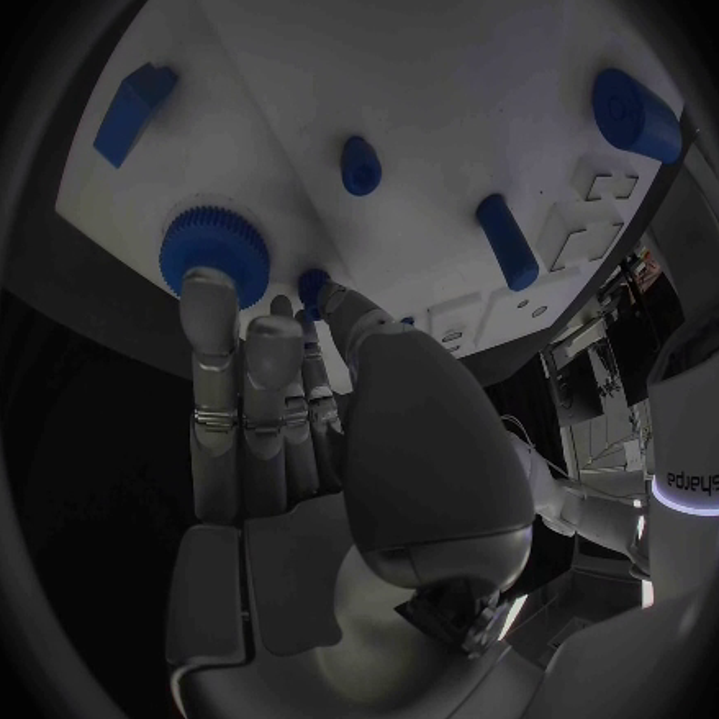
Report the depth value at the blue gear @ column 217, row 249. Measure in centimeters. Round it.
9 cm
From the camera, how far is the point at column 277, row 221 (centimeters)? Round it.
10 cm
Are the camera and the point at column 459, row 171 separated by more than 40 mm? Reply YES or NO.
YES
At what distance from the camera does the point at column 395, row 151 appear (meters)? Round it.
0.07 m
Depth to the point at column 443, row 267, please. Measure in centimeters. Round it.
13 cm
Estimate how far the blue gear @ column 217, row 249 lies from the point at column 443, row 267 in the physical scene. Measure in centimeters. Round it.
13 cm
